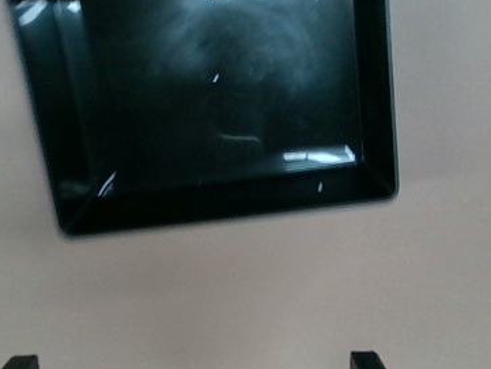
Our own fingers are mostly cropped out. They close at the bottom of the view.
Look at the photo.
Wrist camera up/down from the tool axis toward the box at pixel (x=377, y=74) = up
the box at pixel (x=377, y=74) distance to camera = 488 millimetres
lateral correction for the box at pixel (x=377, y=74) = 150 millimetres to the right
